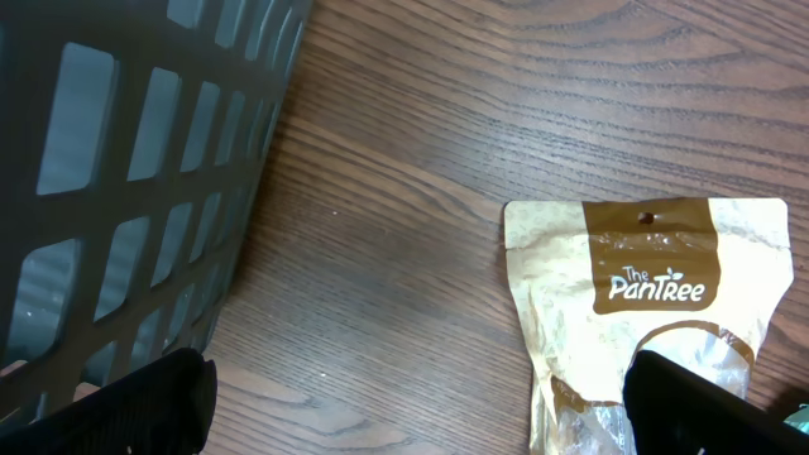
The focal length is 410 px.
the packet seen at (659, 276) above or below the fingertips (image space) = above
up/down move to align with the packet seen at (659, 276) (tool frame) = 5.4 cm down
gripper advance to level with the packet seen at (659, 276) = 12.5 cm
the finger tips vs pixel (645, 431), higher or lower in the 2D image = higher
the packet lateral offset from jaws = 14.4 cm to the right
